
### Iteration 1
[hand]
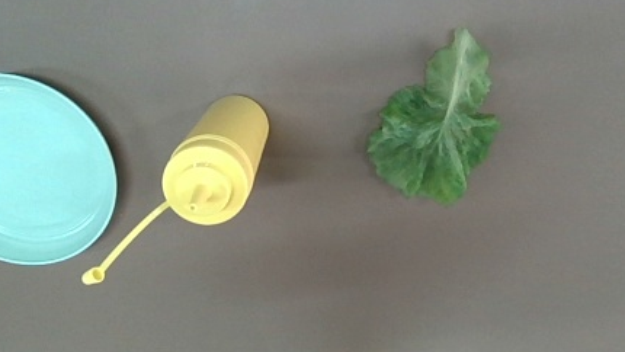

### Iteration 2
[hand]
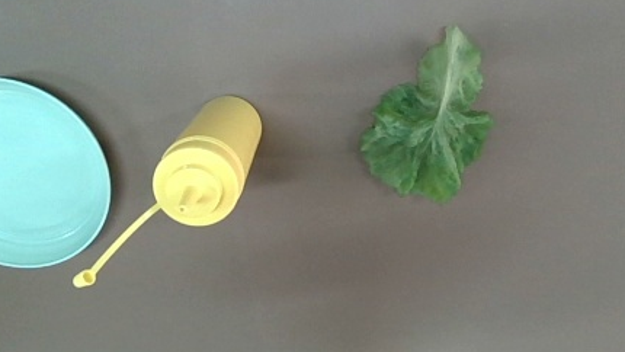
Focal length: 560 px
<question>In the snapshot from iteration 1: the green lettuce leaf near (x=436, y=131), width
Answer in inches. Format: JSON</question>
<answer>{"answer_in": 4.2}</answer>
